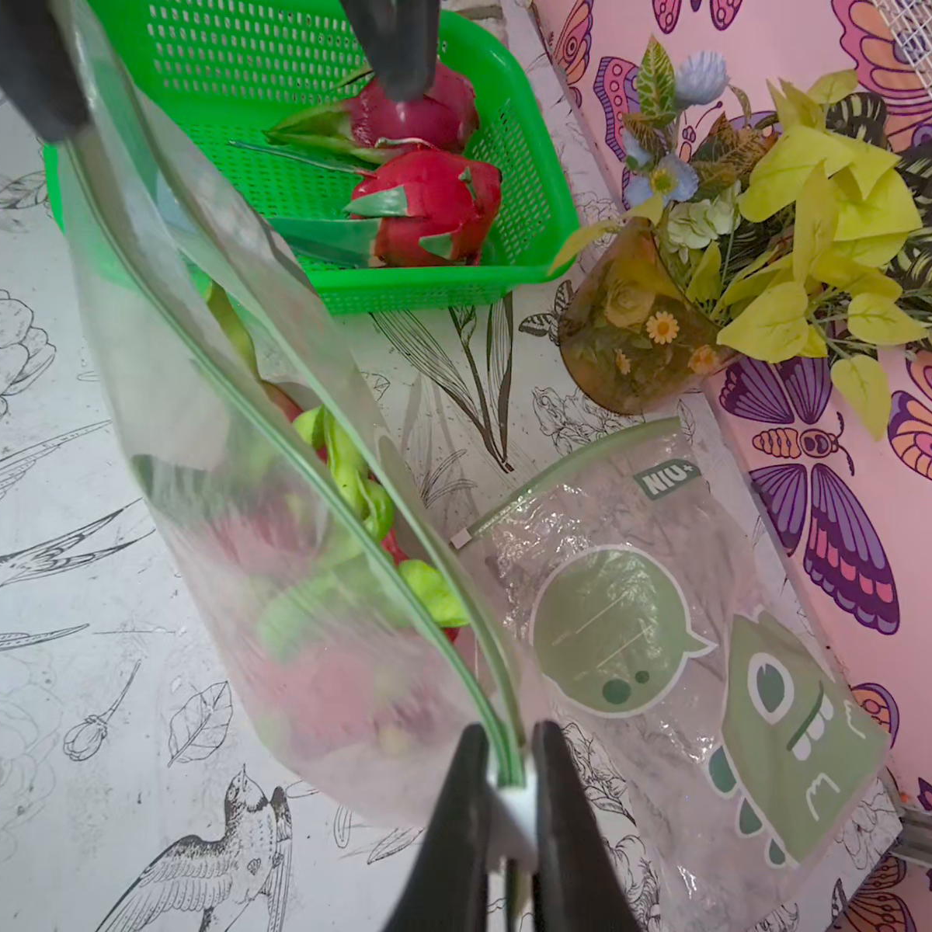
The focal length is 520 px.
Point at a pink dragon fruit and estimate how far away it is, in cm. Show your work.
Location: (364, 127)
Opposite edges: (266, 132), (474, 104)
Apparent size = √((474 - 266)² + (132 - 104)²) = 210 px
Real size ≈ 18.6 cm
Distance = focal length · real size / apparent size = 520 · 18.6 / 210 = 46.1 cm
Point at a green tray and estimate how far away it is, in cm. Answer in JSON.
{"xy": [230, 63], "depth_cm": 44.1}
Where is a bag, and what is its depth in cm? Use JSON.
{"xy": [613, 571], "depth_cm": 37.8}
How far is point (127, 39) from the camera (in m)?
0.40
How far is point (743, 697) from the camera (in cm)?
35.4
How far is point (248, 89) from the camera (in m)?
0.46
